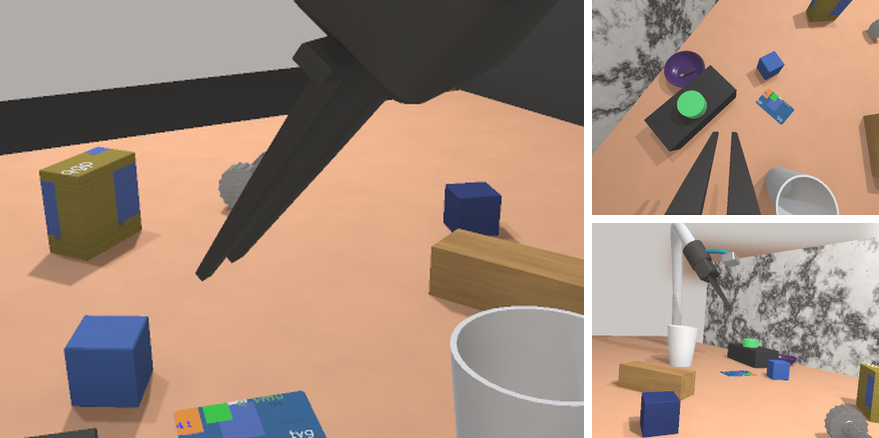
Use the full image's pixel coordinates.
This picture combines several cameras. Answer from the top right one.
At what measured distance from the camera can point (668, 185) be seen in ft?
0.893

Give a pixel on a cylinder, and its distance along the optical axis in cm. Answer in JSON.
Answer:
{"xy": [691, 104], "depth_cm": 23.5}

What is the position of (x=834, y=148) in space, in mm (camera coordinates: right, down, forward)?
(234, 96, 295)

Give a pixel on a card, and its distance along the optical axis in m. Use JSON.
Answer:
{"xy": [774, 106], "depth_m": 0.316}

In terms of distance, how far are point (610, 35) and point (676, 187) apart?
0.521 m

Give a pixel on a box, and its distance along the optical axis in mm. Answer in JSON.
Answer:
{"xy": [683, 126], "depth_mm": 250}

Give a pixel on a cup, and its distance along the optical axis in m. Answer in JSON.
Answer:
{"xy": [800, 197], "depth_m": 0.237}

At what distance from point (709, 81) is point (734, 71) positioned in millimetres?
94

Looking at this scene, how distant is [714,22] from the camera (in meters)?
0.377

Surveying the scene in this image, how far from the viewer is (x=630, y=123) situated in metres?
0.302

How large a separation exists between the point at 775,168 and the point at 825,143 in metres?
0.142

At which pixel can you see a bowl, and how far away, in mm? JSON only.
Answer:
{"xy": [682, 66], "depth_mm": 336}

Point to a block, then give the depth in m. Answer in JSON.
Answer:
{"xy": [770, 65], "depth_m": 0.295}

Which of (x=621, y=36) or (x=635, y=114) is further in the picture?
(x=621, y=36)

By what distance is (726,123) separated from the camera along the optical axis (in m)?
0.305

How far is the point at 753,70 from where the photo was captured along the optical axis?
34.0 cm

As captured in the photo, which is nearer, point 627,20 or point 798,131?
point 798,131

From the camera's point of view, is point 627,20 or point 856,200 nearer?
point 856,200

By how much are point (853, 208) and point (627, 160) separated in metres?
0.510

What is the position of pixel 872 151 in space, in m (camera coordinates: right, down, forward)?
(0.314, 0.101, 0.287)

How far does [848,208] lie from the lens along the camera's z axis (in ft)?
0.876

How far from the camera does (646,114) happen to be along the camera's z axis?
308 mm

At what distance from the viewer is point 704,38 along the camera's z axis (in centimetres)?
36.3
